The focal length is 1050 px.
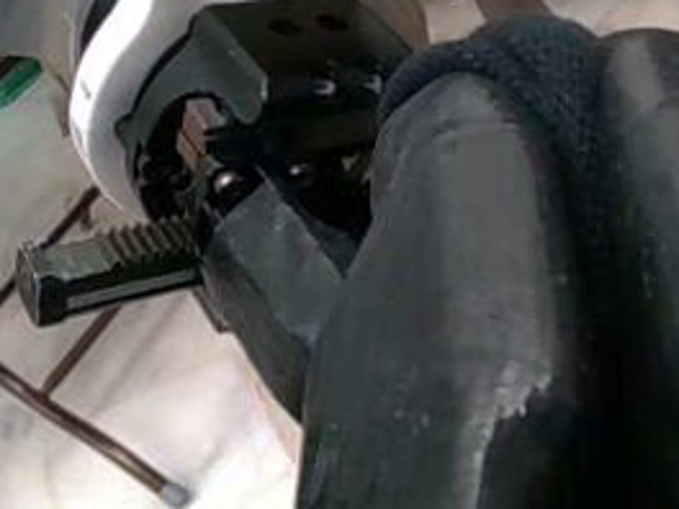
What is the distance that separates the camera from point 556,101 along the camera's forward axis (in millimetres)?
81

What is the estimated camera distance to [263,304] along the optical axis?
151mm

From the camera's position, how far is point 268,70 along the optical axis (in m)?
0.169

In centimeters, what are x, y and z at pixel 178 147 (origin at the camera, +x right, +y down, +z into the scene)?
(-2.8, -1.9, 19.0)

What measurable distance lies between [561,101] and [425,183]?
0.053ft

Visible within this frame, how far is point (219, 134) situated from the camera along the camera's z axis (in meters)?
0.173

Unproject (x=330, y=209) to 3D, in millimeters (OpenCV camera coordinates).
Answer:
(-1, -8, 172)

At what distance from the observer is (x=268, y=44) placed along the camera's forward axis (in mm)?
174

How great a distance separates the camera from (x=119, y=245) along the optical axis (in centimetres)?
17.5

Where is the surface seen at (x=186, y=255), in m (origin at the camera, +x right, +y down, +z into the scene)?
(-0.025, 0.000, 0.180)

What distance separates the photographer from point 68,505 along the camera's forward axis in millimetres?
1383

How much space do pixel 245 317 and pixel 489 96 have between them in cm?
8.4

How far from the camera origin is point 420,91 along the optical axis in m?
0.088

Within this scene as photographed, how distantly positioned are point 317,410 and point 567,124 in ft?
0.095

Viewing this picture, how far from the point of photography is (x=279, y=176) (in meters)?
0.170
